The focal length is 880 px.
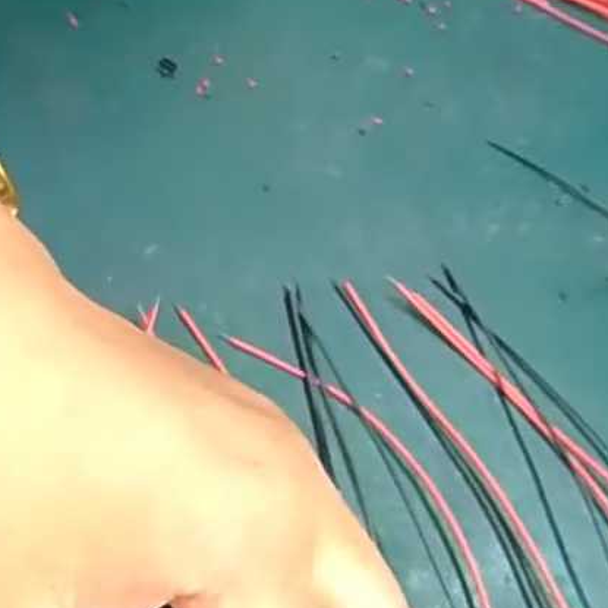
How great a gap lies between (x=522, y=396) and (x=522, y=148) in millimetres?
93

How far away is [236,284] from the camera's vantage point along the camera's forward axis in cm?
26.0

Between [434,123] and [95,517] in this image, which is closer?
[95,517]

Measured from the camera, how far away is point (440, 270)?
27.0cm

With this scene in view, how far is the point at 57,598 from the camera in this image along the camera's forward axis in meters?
0.148

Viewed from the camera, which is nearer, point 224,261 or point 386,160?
point 224,261

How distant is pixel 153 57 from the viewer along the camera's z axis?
0.303 metres

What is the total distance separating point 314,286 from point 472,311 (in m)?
0.047

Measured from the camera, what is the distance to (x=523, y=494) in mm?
238

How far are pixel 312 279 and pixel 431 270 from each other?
3.7 cm

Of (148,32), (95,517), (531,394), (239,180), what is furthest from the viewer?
(148,32)

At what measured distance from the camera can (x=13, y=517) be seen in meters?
0.147

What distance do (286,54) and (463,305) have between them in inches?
4.52

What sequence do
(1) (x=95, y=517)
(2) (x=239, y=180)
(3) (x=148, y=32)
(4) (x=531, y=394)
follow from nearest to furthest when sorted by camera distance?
(1) (x=95, y=517)
(4) (x=531, y=394)
(2) (x=239, y=180)
(3) (x=148, y=32)

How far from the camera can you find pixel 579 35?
1.100 feet

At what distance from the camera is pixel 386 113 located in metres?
0.305

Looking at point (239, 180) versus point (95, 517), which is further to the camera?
point (239, 180)

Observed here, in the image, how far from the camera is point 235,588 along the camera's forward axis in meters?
0.151

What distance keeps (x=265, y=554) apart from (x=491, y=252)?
153 mm

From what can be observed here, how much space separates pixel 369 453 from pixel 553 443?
51mm

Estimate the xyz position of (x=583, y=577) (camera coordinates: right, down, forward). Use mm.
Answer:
(69, 68, 227)

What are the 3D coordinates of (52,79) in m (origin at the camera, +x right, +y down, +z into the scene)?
(-0.086, -0.077, 0.293)

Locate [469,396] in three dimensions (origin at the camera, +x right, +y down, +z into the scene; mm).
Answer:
(45, 26, 250)
